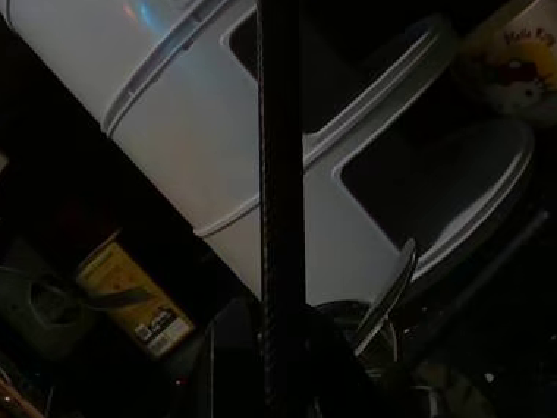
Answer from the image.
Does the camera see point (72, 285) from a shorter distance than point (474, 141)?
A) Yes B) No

B

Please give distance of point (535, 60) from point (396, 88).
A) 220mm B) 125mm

B

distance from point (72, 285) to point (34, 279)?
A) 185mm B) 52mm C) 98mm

B

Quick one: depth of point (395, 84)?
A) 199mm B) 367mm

B

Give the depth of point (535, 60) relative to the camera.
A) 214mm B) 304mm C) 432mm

C

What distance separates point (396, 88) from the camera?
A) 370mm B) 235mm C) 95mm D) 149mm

A

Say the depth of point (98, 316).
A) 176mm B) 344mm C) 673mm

C

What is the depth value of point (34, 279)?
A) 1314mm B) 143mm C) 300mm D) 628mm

D

